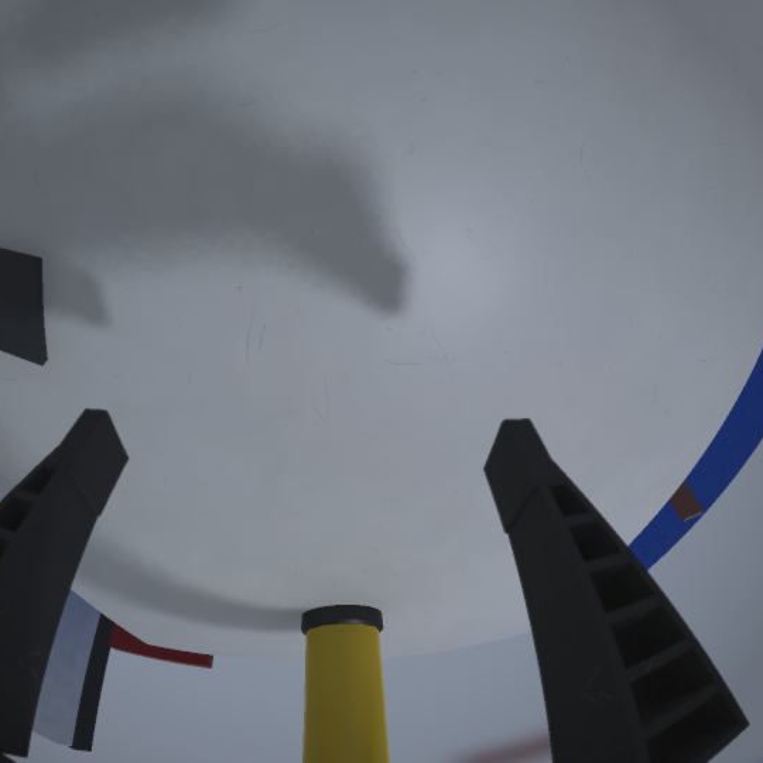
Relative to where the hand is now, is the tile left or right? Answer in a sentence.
Compared with the jaws, the tile is off to the left.
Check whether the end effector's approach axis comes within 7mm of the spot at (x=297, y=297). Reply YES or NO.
NO.
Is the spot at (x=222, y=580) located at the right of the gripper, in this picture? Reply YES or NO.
NO.
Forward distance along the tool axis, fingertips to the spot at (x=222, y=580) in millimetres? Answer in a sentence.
Depth-wise, along the approach, the spot at (x=222, y=580) lies in front of the fingers by 64mm.
